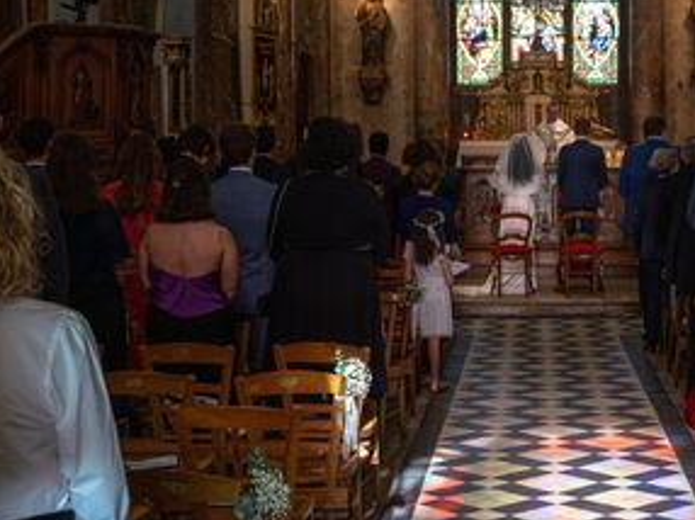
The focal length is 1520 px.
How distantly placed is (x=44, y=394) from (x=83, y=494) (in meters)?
0.23

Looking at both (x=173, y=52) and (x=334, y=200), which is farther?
(x=173, y=52)

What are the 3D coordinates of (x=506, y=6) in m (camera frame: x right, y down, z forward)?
(2.74, -4.39, 25.95)

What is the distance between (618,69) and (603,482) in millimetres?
18243

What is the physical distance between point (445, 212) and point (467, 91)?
1445 centimetres

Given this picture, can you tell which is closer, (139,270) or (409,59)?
(139,270)

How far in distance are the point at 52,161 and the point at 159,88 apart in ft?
33.4

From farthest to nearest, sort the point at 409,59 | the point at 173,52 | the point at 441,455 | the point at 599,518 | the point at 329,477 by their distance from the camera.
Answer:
the point at 409,59 → the point at 173,52 → the point at 441,455 → the point at 599,518 → the point at 329,477

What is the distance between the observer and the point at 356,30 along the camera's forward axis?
2502 centimetres

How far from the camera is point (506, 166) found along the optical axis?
16968mm

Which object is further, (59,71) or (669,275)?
(669,275)

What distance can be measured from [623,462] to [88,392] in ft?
20.1

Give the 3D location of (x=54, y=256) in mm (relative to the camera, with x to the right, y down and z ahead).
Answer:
(-1024, -17, 5477)

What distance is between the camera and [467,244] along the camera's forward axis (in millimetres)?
19697

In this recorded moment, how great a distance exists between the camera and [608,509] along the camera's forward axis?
7734 mm

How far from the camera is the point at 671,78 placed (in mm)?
24350

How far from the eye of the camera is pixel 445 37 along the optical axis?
24.9 meters

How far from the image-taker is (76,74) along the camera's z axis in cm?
875

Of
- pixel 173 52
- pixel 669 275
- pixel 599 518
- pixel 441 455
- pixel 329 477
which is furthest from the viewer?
pixel 173 52

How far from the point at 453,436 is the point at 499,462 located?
2.69 ft

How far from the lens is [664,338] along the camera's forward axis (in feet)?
40.6

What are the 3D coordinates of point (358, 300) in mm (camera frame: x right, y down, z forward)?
(53, 186, 7120)

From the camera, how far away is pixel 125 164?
737 cm
